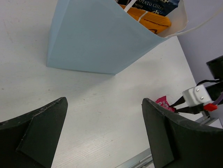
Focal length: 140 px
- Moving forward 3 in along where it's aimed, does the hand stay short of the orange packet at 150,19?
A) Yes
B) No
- A)
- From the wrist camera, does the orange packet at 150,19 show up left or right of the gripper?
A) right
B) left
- A)
